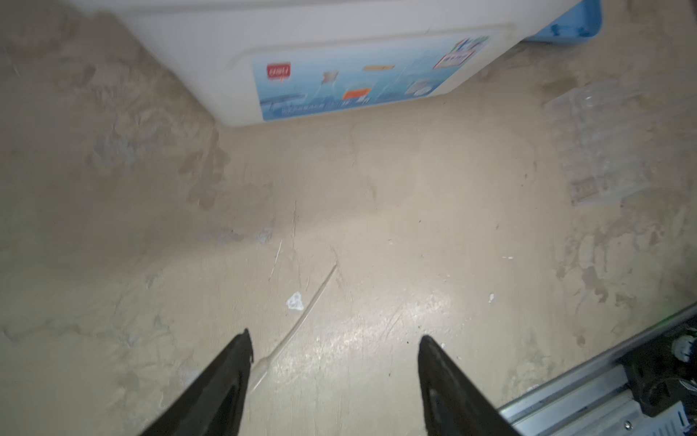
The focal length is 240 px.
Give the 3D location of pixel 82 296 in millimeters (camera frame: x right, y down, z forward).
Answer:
(-220, 71, 212)

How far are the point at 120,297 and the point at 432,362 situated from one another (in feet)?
0.86

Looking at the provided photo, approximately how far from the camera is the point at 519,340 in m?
0.29

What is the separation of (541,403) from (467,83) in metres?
0.37

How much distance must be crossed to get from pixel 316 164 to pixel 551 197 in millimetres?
305

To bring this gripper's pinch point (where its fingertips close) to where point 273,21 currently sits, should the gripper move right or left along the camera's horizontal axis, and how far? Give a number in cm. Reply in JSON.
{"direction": "left", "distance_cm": 2.8}

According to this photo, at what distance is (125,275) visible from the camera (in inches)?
8.65

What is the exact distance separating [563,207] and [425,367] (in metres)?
0.35

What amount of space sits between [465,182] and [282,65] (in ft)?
0.79

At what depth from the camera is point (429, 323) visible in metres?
0.27

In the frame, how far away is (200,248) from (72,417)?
6.31 inches

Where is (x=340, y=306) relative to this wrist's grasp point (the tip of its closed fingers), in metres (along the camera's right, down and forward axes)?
(0.006, 0.042, 0.158)

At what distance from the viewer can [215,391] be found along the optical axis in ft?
0.23

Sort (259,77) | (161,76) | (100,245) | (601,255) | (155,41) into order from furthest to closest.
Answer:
(601,255) > (161,76) > (100,245) > (259,77) > (155,41)

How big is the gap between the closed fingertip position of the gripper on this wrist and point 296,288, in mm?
158

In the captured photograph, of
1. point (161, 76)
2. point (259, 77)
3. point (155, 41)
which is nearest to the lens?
point (155, 41)

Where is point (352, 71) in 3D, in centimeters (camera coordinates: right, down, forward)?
(1.3, -9.7, 18.2)

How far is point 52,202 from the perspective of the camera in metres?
0.21

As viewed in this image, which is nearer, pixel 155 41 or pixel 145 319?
pixel 155 41

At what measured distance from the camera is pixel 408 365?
25.9cm

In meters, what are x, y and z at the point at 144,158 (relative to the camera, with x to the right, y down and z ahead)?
(-0.180, -0.045, 0.231)

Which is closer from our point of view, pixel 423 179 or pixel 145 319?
pixel 145 319

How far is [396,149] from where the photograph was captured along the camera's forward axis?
0.917 feet

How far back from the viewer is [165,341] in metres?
0.22

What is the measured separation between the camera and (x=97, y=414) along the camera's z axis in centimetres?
20.7

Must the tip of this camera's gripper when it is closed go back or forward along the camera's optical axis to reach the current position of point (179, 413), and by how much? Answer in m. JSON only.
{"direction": "back", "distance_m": 0.033}

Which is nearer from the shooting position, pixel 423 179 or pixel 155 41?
pixel 155 41
